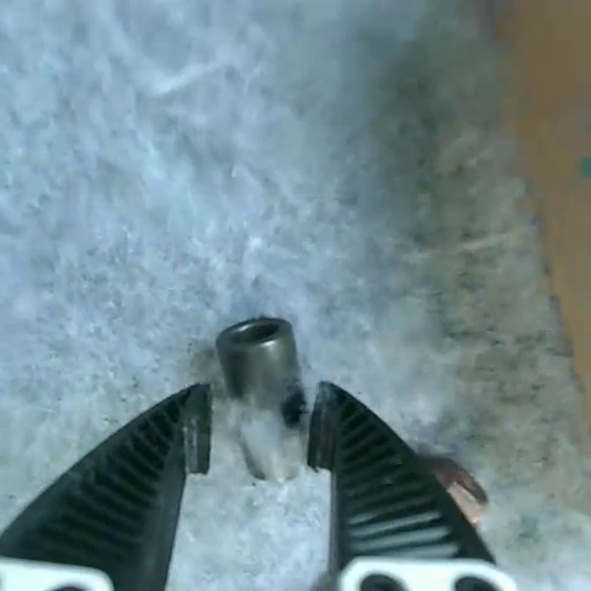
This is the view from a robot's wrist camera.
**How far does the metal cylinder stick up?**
Its top is 16mm up.

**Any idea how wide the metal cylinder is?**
Close to 16mm.

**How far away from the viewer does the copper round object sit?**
133mm, roughly.

